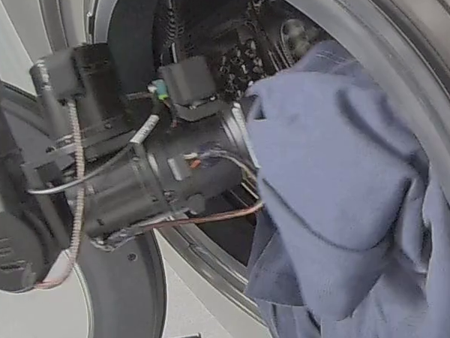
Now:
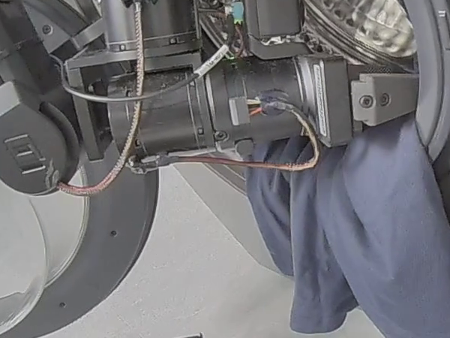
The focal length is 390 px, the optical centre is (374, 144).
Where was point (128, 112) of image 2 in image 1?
moved
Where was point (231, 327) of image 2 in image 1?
out of view
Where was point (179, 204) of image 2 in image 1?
[187, 303]
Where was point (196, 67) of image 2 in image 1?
moved
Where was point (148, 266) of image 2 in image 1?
out of view
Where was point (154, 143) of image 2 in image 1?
moved
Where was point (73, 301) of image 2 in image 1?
out of view
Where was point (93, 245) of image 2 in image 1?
out of view
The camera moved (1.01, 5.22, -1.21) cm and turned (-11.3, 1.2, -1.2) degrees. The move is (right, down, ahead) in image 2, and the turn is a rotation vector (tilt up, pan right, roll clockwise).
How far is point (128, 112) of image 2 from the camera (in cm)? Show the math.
Match in image 1: it moved, so can't triangulate
Estimated depth ≈ 20.1 cm
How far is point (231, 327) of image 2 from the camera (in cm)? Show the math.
Match in image 1: out of view, so can't triangulate
Estimated depth ≈ 62.9 cm
